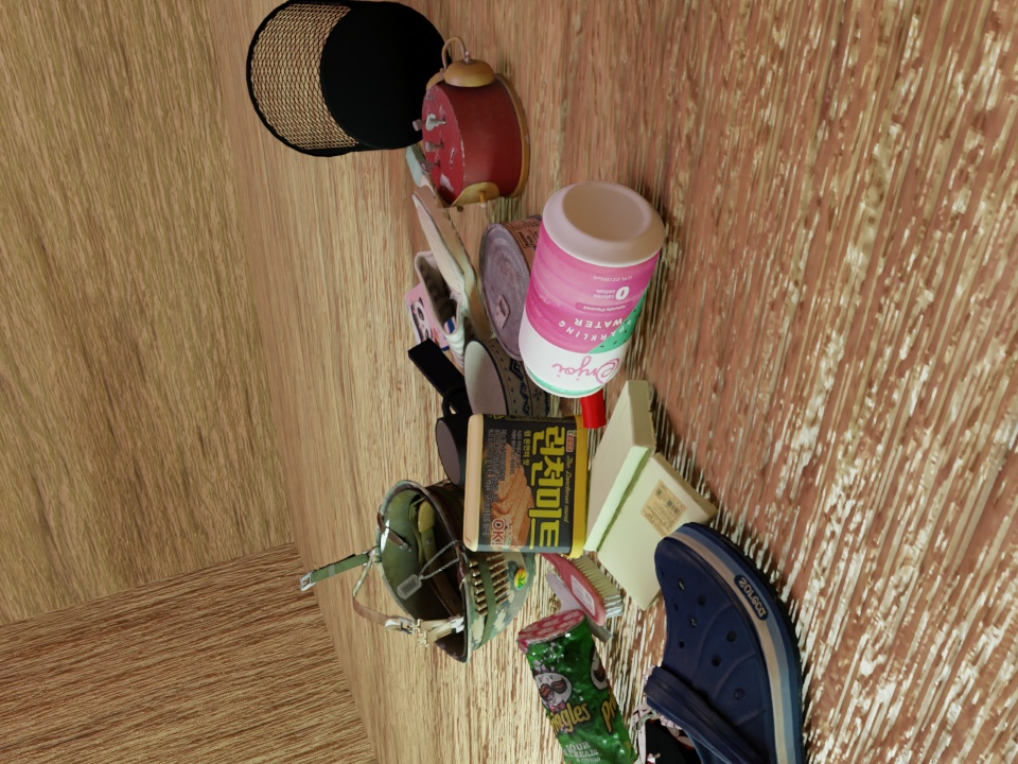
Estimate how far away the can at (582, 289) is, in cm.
74.6
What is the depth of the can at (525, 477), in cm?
90.1
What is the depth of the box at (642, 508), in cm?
81.5
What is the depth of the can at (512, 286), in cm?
91.1
